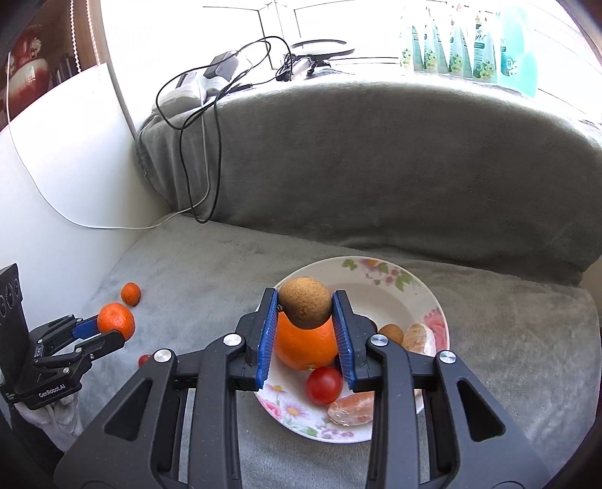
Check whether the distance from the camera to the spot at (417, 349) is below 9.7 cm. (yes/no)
no

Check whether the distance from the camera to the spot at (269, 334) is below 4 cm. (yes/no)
no

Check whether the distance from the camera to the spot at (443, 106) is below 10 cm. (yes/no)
no

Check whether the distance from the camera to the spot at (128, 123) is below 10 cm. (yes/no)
no

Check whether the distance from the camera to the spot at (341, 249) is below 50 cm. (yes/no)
yes

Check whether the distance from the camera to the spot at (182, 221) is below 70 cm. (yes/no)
yes

